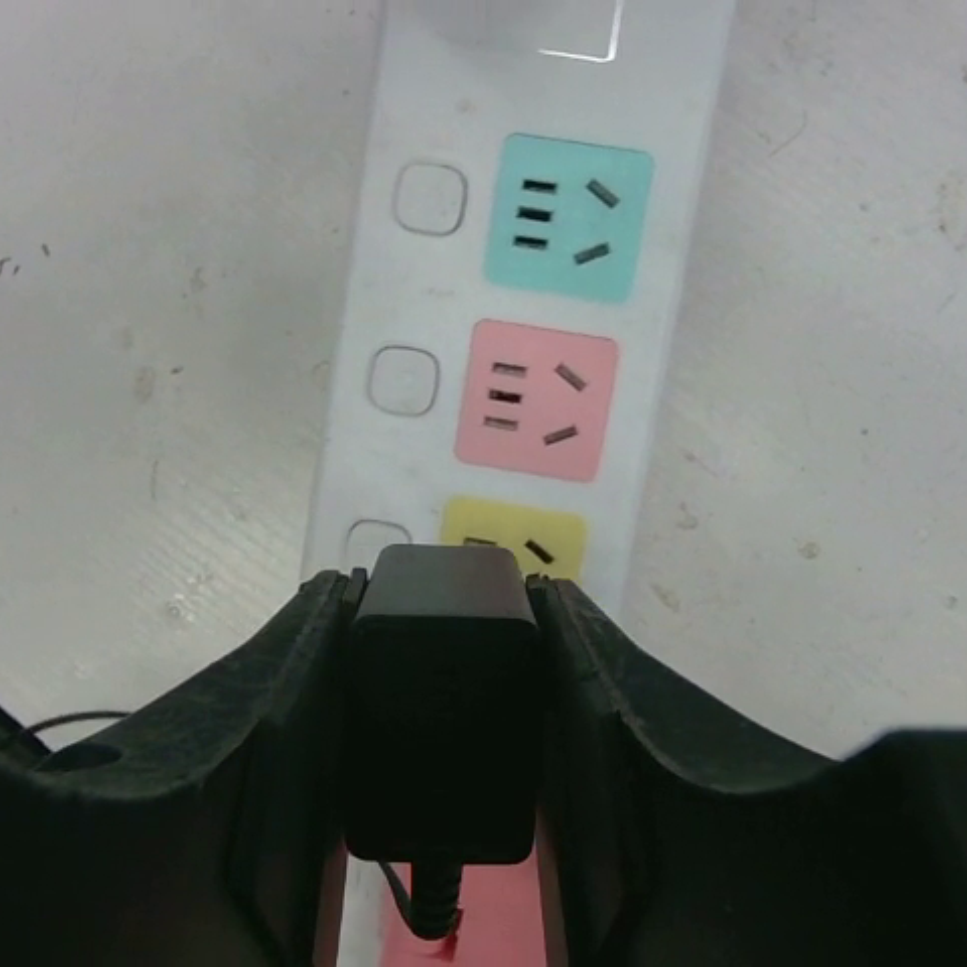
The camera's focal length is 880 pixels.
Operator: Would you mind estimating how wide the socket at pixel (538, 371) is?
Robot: 3.3 cm.
